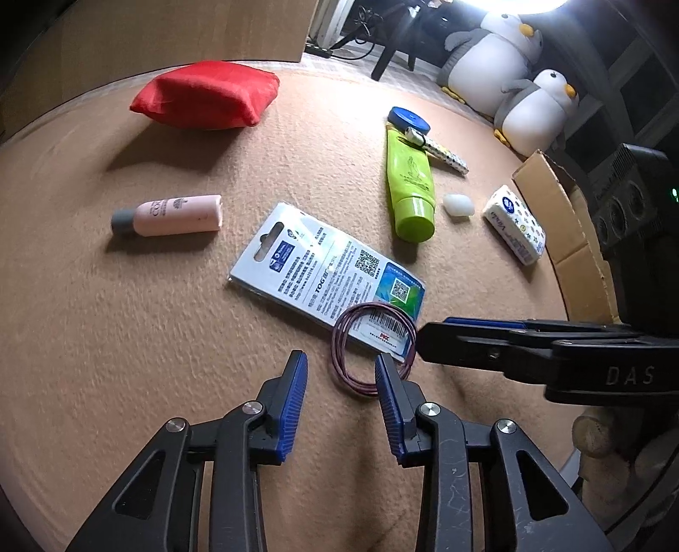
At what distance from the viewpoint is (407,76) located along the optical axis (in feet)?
1.17

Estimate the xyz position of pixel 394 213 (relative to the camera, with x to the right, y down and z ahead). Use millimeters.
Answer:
(37, -53, 175)

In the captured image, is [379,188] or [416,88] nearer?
[379,188]

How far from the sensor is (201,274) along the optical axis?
0.423 feet

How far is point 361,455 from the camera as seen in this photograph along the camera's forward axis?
0.12m

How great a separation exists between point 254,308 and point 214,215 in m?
0.06

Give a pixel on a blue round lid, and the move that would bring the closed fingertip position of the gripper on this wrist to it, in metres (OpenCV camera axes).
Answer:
(410, 119), offset (0.076, -0.221, 0.104)

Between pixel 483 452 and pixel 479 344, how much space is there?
0.04 m

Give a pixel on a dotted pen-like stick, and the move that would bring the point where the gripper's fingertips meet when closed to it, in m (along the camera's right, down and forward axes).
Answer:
(441,148), offset (0.104, -0.179, 0.095)

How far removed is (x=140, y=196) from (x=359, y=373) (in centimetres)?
18.2

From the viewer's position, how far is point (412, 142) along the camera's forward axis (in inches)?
8.40

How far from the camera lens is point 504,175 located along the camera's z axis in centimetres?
29.9

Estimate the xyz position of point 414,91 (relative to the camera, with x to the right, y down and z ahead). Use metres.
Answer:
(0.121, -0.323, 0.325)

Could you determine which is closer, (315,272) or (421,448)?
(421,448)

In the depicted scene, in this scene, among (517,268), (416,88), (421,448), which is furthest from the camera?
(416,88)

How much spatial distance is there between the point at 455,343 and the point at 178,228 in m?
0.15

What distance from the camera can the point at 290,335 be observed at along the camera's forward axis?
133 millimetres

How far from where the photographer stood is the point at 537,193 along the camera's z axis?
0.26m

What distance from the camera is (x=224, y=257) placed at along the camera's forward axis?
136mm

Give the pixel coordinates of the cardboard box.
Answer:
[565,221]

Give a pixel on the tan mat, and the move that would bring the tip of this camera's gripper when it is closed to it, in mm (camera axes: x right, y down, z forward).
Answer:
(127, 339), offset (-112, -8, -28)
